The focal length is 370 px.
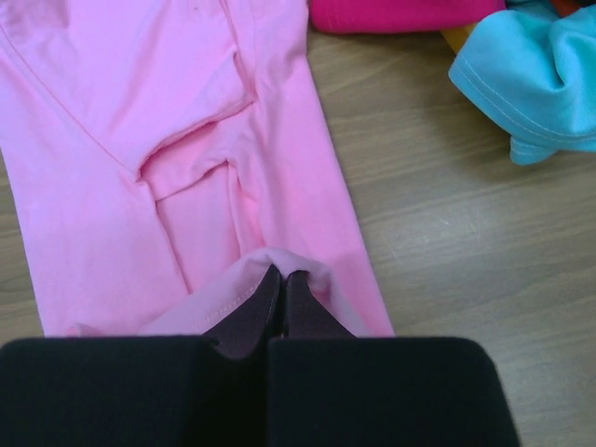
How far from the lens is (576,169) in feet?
0.770

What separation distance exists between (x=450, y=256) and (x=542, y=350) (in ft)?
0.257

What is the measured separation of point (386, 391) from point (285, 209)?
0.742 ft

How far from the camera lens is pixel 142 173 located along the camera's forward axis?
0.898 feet

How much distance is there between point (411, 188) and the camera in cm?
24.7

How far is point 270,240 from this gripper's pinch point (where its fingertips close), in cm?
9.7

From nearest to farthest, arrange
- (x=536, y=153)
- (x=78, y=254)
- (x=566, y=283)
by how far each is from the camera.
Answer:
1. (x=536, y=153)
2. (x=566, y=283)
3. (x=78, y=254)

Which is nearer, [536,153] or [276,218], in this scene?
[536,153]

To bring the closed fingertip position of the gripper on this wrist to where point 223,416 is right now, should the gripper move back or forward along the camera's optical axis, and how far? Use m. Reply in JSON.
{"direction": "back", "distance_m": 0.100}

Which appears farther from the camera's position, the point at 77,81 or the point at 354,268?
the point at 77,81

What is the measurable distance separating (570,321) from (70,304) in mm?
341

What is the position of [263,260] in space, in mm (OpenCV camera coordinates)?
(-16, 15, 154)

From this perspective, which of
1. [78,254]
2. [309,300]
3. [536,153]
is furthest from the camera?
[78,254]

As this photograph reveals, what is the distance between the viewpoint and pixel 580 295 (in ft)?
0.737

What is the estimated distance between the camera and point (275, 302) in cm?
10.5

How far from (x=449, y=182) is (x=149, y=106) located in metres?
0.229

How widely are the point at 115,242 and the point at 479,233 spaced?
257 mm

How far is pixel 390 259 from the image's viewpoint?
0.797ft

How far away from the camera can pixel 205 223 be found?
263 mm

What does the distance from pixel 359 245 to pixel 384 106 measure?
3.94 inches

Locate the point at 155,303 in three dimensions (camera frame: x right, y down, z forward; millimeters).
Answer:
(-104, 55, 260)

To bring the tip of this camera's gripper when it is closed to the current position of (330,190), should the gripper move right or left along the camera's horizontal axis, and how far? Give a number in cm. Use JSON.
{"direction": "right", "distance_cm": 2.6}

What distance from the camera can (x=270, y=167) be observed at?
25.9 cm

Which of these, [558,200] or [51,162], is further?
[51,162]

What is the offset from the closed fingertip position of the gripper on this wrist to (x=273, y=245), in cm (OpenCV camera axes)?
(-1.2, -0.6, 9.4)

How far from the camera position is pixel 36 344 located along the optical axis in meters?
0.034

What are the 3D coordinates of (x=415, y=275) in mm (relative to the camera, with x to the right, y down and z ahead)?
(76, 33, 239)
